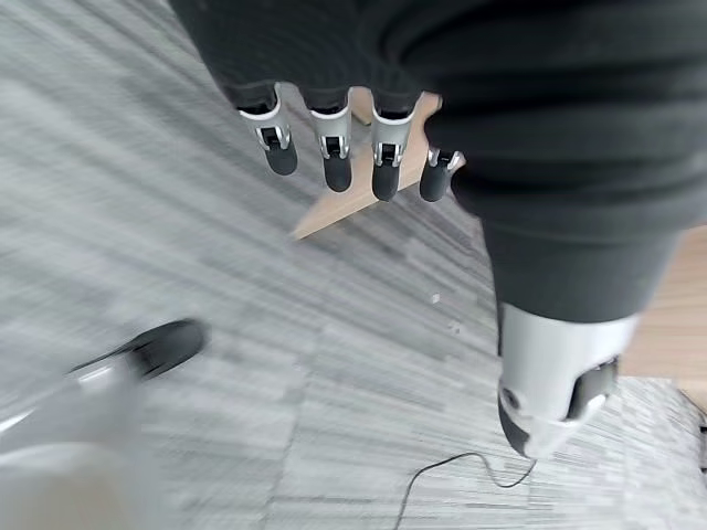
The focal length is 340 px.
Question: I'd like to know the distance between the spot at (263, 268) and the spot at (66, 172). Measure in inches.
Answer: The segment joining the spot at (263, 268) and the spot at (66, 172) has a length of 11.2 inches.

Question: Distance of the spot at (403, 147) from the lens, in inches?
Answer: The spot at (403, 147) has a depth from the camera of 6.4 inches.

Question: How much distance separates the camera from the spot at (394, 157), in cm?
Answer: The camera sees the spot at (394, 157) at a depth of 16.9 centimetres.

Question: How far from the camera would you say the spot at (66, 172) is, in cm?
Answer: The spot at (66, 172) appears at a camera distance of 44.3 centimetres.

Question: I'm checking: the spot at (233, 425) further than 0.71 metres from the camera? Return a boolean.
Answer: False

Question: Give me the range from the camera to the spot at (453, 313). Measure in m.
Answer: Looking through the camera, the spot at (453, 313) is about 0.928 metres away.

